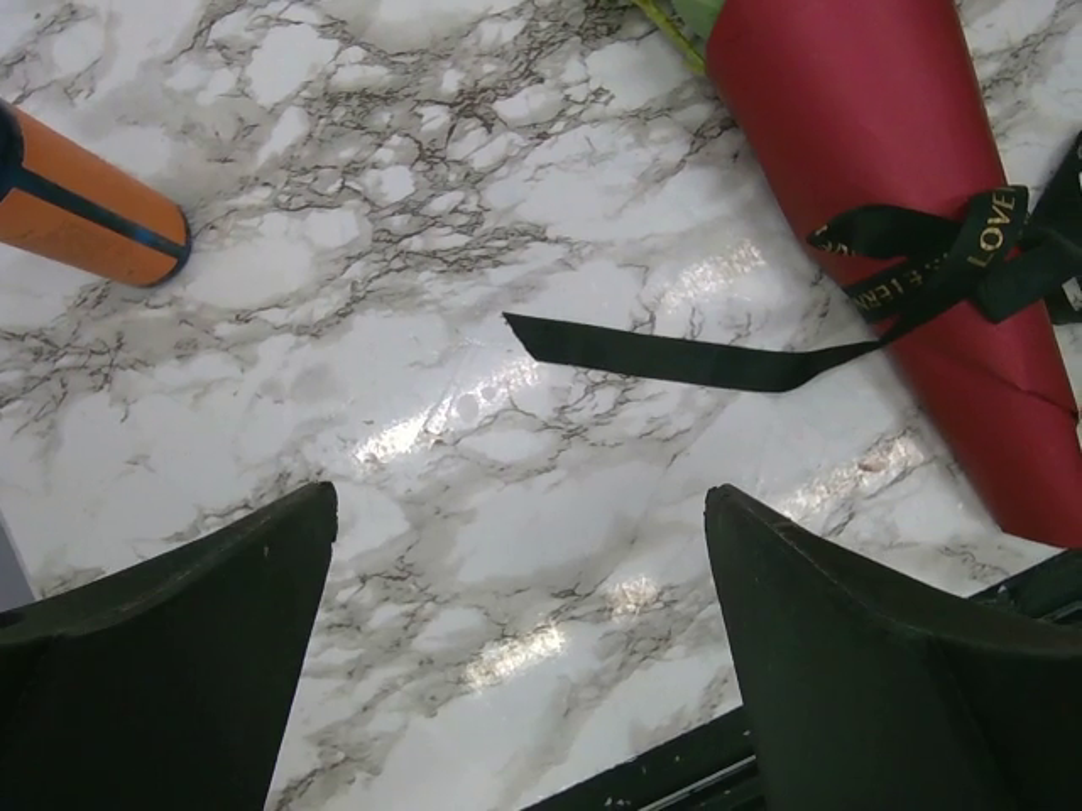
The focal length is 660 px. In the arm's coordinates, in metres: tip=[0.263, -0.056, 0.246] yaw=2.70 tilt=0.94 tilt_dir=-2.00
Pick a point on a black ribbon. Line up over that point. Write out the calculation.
Black ribbon: at (1001, 261)
Going straight down, the gripper lands at: (543, 472)
Error right in the picture ≈ 0.207 m
Error up in the picture ≈ 0.096 m
Picture right, in the arm's axes = (cos(yaw), sin(yaw)) = (cos(2.70), sin(2.70)) = (-0.904, 0.427)
Picture up, in the arm's axes = (-sin(yaw), cos(yaw)) = (-0.427, -0.904)
Move = error right × picture right + error up × picture up = 0.207 × (-0.904, 0.427) + 0.096 × (-0.427, -0.904) = (-0.228, 0.002) m
Target = tip + move = (0.263, -0.056) + (-0.228, 0.002) = (0.035, -0.054) m
Length of the move = √((-0.228)² + 0.002²) = 0.228 m
Lined up to begin with (within 0.02 m)? 0.228 ≥ 0.02, so no
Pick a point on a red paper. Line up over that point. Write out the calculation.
Red paper: at (854, 102)
Going straight down, the gripper lands at: (543, 472)
Error right in the picture ≈ 0.149 m
Error up in the picture ≈ 0.174 m
Picture right, in the arm's axes = (cos(yaw), sin(yaw)) = (cos(2.70), sin(2.70)) = (-0.904, 0.427)
Picture up, in the arm's axes = (-sin(yaw), cos(yaw)) = (-0.427, -0.904)
Move = error right × picture right + error up × picture up = 0.149 × (-0.904, 0.427) + 0.174 × (-0.427, -0.904) = (-0.209, -0.094) m
Target = tip + move = (0.263, -0.056) + (-0.209, -0.094) = (0.054, -0.150) m
Length of the move = √((-0.209)² + (-0.094)²) = 0.229 m
Lined up to begin with (within 0.02 m)? 0.229 ≥ 0.02, so no
